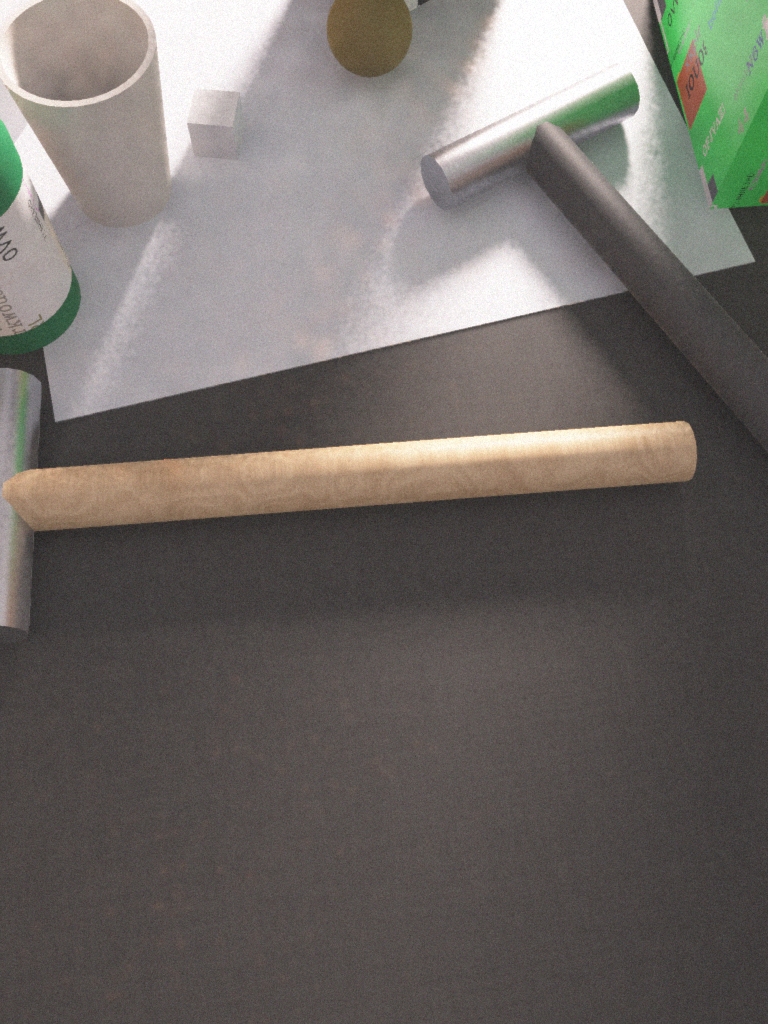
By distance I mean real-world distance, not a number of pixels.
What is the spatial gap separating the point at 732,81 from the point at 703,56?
0.038 metres

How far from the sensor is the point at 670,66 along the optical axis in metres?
0.501

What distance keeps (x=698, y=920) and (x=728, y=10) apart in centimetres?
38.0

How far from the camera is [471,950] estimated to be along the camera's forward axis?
1.115 feet

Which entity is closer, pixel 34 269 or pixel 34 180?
pixel 34 269

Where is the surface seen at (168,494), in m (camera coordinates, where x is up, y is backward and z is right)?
(0.007, -0.379, -0.085)

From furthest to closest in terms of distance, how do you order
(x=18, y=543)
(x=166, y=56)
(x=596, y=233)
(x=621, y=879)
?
(x=166, y=56) > (x=596, y=233) > (x=18, y=543) > (x=621, y=879)

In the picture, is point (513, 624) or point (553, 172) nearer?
point (513, 624)

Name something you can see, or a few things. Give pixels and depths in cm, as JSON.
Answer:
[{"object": "ball", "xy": [369, 35], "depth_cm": 46.0}, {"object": "cube", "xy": [216, 123], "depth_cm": 45.3}]

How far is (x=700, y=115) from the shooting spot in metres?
0.466

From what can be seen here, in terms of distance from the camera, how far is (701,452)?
0.416m

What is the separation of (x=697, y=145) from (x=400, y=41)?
154 millimetres

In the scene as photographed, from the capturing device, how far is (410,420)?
420 millimetres

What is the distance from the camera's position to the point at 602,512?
15.92 inches

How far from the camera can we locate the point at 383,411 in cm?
42.1

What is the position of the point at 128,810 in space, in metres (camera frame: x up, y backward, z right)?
(-0.111, -0.356, -0.095)

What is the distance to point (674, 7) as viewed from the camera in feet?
1.600

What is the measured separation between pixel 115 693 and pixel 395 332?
0.197 m
